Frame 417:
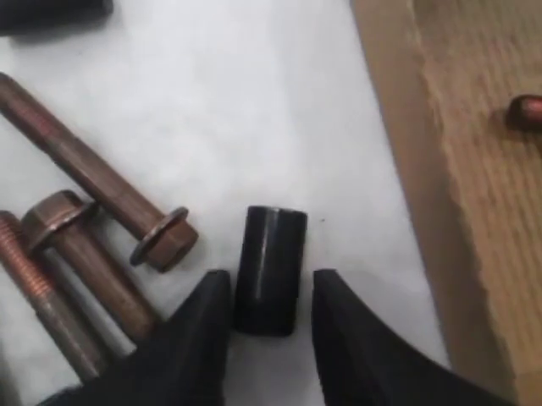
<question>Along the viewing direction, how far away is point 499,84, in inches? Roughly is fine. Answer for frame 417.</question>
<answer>5 inches</answer>
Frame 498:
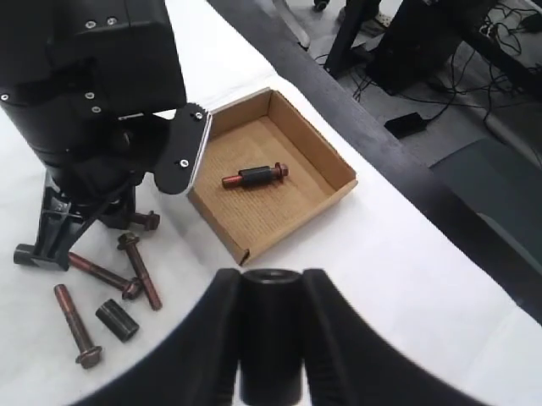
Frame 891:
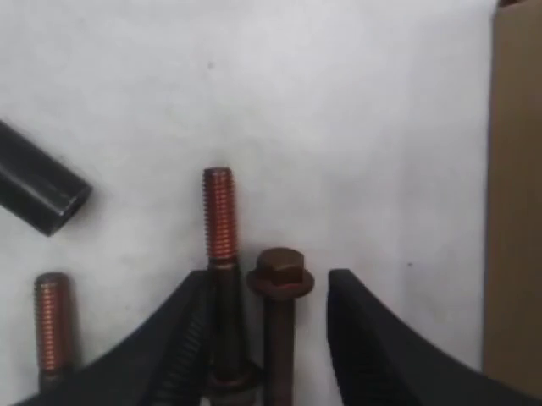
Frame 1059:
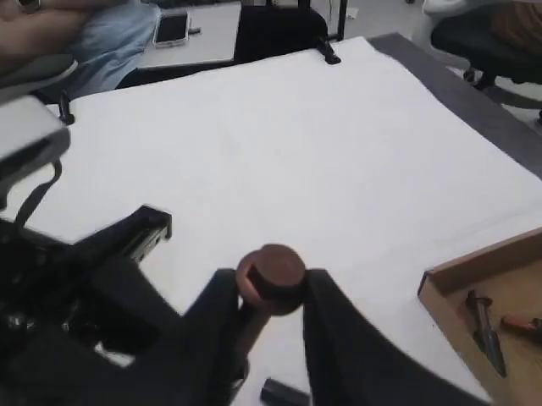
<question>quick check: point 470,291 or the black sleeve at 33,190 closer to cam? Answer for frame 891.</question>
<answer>The black sleeve at 33,190</answer>
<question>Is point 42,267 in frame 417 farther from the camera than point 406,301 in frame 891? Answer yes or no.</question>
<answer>No</answer>
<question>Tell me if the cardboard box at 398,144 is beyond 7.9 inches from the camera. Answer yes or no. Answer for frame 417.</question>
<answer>No</answer>
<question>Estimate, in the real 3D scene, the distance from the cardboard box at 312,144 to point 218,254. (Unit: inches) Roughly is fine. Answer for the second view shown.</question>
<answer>7 inches</answer>
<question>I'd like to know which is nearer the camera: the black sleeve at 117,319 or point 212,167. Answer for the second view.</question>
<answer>The black sleeve at 117,319</answer>
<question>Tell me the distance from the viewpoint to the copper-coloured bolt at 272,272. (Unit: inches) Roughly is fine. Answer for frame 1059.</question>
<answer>4 inches</answer>
